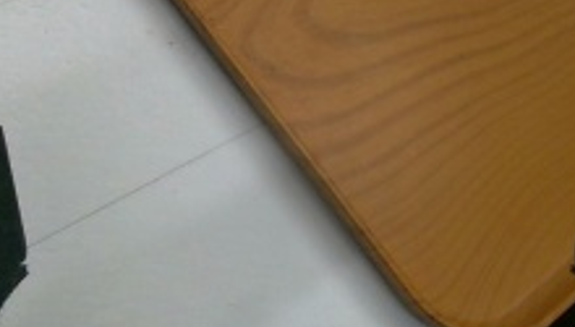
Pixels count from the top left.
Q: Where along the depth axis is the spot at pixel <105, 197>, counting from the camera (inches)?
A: 7.1 inches
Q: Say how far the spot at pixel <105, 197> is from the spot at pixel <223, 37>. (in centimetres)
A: 7.7 centimetres
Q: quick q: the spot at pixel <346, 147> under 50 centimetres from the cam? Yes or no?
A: yes
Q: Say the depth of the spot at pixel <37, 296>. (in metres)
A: 0.159 metres
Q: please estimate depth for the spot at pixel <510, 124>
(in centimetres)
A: 23.2 centimetres
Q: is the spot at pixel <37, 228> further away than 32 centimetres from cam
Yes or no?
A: no
